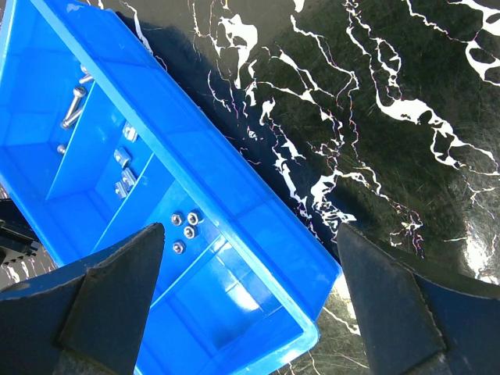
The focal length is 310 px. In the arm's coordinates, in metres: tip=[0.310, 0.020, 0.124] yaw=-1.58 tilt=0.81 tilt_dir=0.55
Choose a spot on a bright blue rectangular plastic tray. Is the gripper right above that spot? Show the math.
Bright blue rectangular plastic tray: at (238, 300)
Where the gripper would land: (319, 189)
Error right in the image ≈ -0.078 m
Error up in the image ≈ -0.122 m
Image right, in the arm's axes = (cos(yaw), sin(yaw)) = (cos(-1.58), sin(-1.58)) = (-0.009, -1.000)
Image up, in the arm's axes = (-sin(yaw), cos(yaw)) = (1.000, -0.009)
Move = error right × image right + error up × image up = -0.078 × (-0.009, -1.000) + (-0.122) × (1.000, -0.009) = (-0.121, 0.079) m
New position = tip + move = (0.310, 0.020) + (-0.121, 0.079) = (0.189, 0.099) m
Length of the move = √((-0.121)² + 0.079²) = 0.145 m
Lined up (within 0.02 m)? 0.145 ≥ 0.02, so no
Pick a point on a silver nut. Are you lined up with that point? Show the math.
Silver nut: at (190, 230)
Where the gripper would land: (319, 189)
Error right in the image ≈ -0.130 m
Error up in the image ≈ -0.055 m
Image right, in the arm's axes = (cos(yaw), sin(yaw)) = (cos(-1.58), sin(-1.58)) = (-0.009, -1.000)
Image up, in the arm's axes = (-sin(yaw), cos(yaw)) = (1.000, -0.009)
Move = error right × image right + error up × image up = -0.130 × (-0.009, -1.000) + (-0.055) × (1.000, -0.009) = (-0.054, 0.130) m
New position = tip + move = (0.310, 0.020) + (-0.054, 0.130) = (0.256, 0.150) m
Length of the move = √((-0.054)² + 0.130²) = 0.141 m
Lined up (within 0.02 m)? 0.141 ≥ 0.02, so no
